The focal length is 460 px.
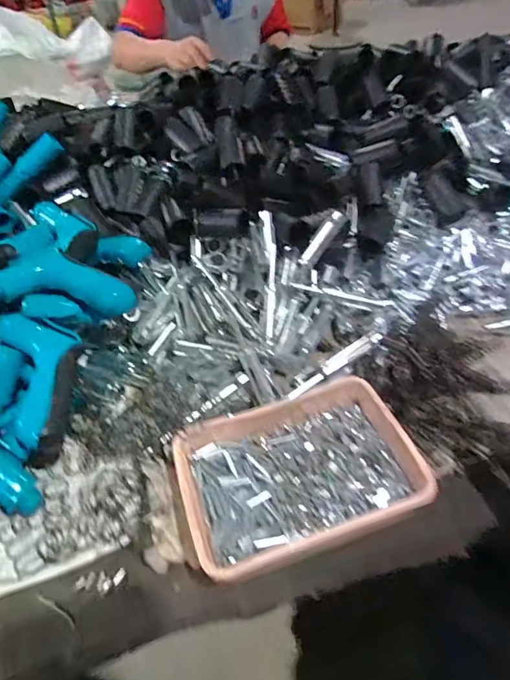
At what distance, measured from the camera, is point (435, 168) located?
64.1 cm

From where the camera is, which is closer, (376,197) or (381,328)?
(381,328)

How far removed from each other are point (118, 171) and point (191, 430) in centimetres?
44.0

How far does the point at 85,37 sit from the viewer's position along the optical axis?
154.9 cm

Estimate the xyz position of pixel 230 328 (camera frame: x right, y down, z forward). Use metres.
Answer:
(-0.029, -0.014, 0.533)

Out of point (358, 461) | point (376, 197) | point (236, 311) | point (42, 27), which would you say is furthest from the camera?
point (42, 27)

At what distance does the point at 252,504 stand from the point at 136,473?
0.387 feet

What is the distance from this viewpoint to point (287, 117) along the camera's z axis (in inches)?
28.75

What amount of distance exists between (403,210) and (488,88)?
302 mm

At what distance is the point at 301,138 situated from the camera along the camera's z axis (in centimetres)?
71.4

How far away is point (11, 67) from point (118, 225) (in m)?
1.06

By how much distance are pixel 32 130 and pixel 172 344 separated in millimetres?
429

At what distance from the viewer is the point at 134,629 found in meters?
0.36

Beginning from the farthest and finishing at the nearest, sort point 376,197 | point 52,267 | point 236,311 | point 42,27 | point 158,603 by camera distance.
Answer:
point 42,27 > point 376,197 > point 236,311 > point 52,267 > point 158,603

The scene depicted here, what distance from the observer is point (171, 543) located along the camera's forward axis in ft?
1.29

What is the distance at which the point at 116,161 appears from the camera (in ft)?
2.20

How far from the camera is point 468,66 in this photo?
2.433 feet

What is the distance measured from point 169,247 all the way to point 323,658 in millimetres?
638

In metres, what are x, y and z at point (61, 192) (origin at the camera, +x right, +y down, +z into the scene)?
(-0.272, -0.208, 0.648)

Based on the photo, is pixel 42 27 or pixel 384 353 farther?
pixel 42 27

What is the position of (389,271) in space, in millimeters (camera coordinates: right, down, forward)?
(171, -87, 589)

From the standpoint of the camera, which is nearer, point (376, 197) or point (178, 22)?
point (376, 197)

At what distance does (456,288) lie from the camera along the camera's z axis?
575 mm
